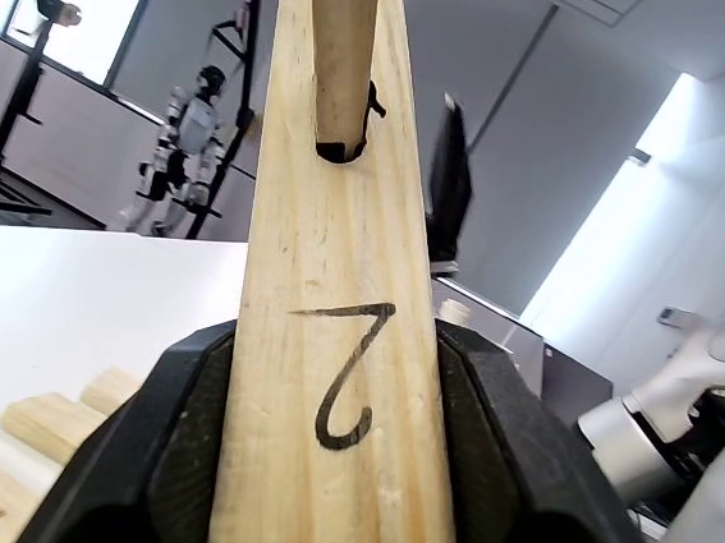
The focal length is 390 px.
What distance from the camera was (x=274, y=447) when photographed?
0.07 metres

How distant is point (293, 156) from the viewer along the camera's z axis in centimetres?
9.9

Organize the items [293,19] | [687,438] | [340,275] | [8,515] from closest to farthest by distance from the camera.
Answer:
1. [340,275]
2. [293,19]
3. [8,515]
4. [687,438]

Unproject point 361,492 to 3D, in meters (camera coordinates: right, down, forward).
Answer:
(0.000, 0.038, 0.064)

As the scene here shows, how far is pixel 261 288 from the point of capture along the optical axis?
0.08 meters

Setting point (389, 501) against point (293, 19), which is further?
point (293, 19)

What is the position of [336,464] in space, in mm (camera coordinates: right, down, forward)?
(-4, 34, 66)

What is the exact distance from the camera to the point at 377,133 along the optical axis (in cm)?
10.4

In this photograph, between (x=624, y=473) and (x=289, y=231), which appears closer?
(x=289, y=231)

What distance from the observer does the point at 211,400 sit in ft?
0.22

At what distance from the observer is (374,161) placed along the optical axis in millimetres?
100

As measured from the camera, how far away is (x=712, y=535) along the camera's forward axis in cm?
24.0

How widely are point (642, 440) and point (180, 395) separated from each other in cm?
37.1

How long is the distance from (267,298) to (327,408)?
0.088 feet

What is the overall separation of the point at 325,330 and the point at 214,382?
0.02m

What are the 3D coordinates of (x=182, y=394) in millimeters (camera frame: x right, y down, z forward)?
(-29, 20, 61)

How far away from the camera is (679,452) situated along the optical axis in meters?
0.30

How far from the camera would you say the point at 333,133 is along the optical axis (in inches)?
3.82

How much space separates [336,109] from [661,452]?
1.199 ft

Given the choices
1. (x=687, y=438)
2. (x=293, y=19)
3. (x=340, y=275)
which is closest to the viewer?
(x=340, y=275)

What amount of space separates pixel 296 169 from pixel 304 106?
0.02 m

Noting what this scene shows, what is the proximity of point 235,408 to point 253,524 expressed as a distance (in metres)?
0.02
